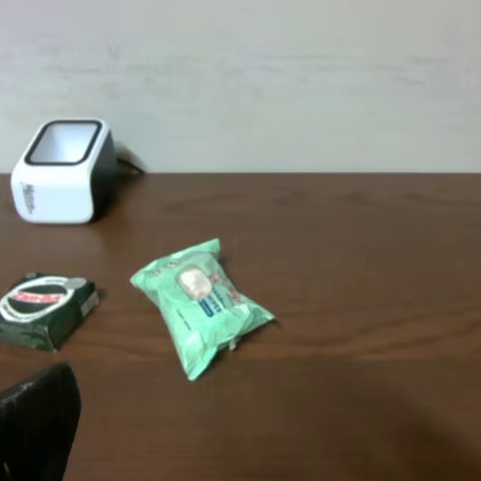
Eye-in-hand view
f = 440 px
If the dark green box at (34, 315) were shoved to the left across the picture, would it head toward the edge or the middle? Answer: the edge
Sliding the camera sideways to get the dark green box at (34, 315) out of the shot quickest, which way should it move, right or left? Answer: right
